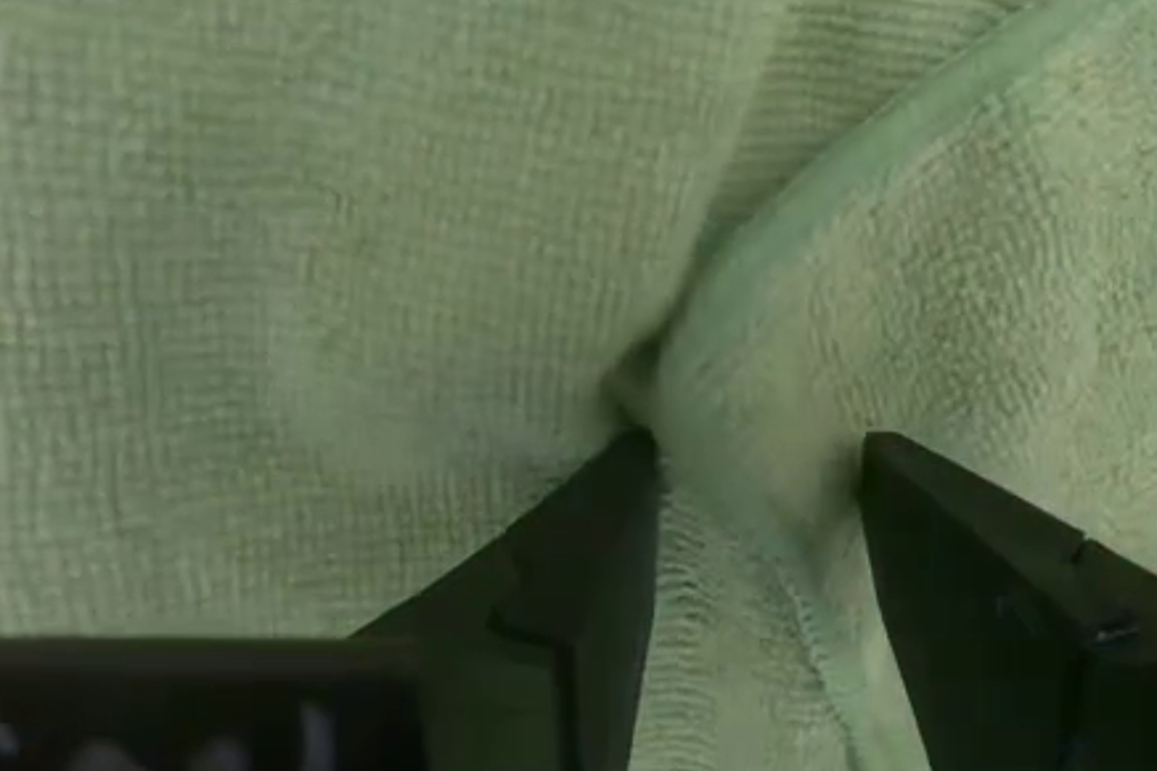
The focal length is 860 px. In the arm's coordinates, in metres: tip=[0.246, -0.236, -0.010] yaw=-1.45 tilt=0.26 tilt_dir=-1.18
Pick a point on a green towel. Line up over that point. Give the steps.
Green towel: at (491, 141)
Where the gripper would land: (762, 461)
Error right in the picture ~ -0.031 m
Error up in the picture ~ 0.041 m
Picture right, in the arm's axes = (cos(yaw), sin(yaw)) = (cos(-1.45), sin(-1.45)) = (0.121, -0.993)
Picture up, in the arm's axes = (-sin(yaw), cos(yaw)) = (0.993, 0.121)
Move = error right * picture right + error up * picture up = -0.031 * (0.121, -0.993) + 0.041 * (0.993, 0.121) = (0.037, 0.036) m
Target = tip + move = (0.246, -0.236) + (0.037, 0.036) = (0.283, -0.200) m
Distance to move = sqrt(0.037**2 + 0.036**2) = 0.052 m
Lined up before moving (within 0.02 m)? 0.052 >= 0.02, so no
